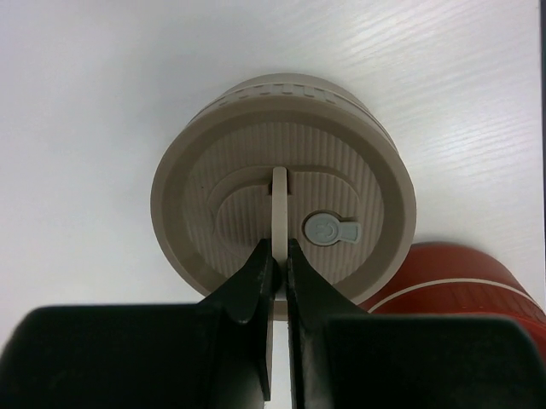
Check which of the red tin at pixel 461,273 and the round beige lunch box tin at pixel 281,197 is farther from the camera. The red tin
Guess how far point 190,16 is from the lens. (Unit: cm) Approximately 15.9 cm
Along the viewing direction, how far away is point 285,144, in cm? Approximately 12.7 cm
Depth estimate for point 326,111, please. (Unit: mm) Approximately 118 mm
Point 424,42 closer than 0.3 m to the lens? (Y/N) Y
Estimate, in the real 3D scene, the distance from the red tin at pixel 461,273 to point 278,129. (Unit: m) Approximately 0.137 m
